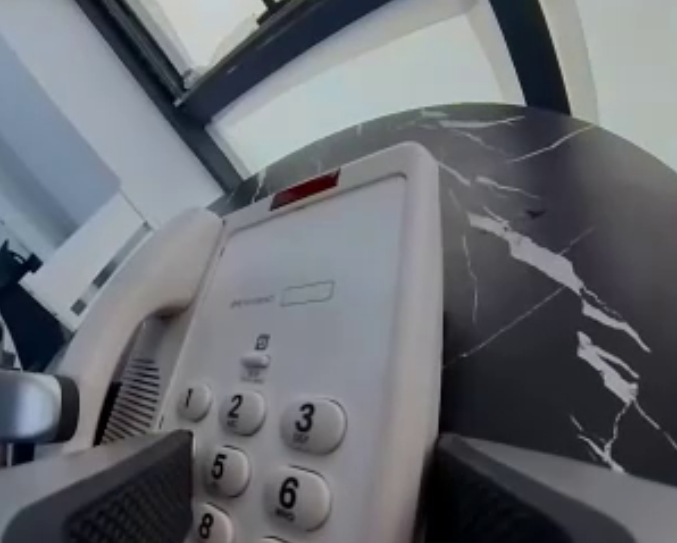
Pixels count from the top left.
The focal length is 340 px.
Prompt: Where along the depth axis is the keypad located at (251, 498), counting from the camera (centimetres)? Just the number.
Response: 8.2

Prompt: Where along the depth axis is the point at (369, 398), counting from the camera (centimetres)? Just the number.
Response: 8.1

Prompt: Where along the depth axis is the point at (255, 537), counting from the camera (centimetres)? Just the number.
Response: 7.5

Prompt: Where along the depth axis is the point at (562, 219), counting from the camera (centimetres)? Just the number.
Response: 15.3

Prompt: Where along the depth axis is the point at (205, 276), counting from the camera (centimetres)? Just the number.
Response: 15.5

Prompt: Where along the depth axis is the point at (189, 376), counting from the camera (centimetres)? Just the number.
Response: 12.8

